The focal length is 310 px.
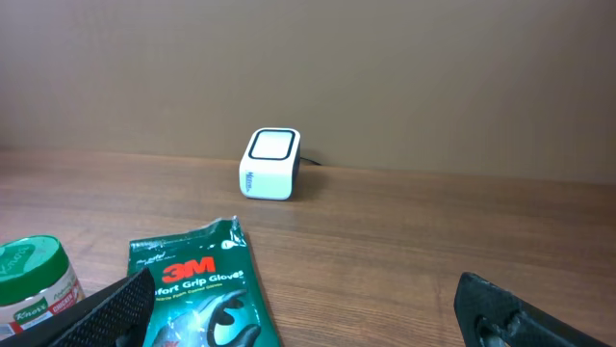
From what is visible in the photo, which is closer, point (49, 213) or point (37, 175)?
point (49, 213)

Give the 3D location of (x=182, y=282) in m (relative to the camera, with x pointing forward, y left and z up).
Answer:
(0.327, 0.129, -0.116)

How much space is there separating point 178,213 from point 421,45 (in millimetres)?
479

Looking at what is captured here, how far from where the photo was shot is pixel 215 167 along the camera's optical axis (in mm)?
649

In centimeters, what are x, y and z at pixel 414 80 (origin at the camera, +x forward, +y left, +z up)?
(54.0, -18.9, 15.9)

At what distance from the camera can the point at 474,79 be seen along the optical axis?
51.9 cm

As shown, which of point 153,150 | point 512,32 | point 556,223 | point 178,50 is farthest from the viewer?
point 153,150

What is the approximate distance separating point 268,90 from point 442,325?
1.563 ft

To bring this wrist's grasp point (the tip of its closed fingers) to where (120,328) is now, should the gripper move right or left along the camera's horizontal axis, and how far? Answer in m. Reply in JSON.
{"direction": "left", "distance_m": 0.047}

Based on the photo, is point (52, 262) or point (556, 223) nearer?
point (52, 262)

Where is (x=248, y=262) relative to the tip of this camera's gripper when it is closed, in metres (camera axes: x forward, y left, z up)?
(0.268, 0.065, -0.070)

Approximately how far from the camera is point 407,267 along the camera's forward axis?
0.369 m

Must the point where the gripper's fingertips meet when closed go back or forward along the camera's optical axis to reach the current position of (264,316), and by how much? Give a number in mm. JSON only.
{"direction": "forward", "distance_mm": 195}

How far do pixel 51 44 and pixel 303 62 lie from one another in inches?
21.58

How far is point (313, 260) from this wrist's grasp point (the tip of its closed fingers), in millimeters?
298

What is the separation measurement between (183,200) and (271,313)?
289 millimetres

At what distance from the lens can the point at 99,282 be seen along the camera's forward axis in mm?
358

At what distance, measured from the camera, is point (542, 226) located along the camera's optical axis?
0.435 meters

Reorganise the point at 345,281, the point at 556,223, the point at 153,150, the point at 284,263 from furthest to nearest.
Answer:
the point at 153,150 > the point at 556,223 > the point at 284,263 > the point at 345,281

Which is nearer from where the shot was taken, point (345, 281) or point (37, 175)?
point (345, 281)

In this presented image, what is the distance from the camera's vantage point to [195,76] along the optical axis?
24.45 inches

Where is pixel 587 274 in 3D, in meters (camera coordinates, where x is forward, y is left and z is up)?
(0.353, -0.322, -0.116)

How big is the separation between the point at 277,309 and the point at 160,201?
1.027ft

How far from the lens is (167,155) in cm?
71.3

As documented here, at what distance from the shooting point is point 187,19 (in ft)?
1.887

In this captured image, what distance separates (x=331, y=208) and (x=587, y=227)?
35.8cm

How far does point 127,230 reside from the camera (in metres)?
0.451
